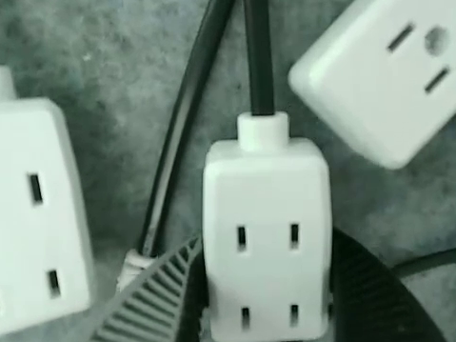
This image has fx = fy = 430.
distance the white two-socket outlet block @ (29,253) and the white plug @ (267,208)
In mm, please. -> Around 51mm, point to point.
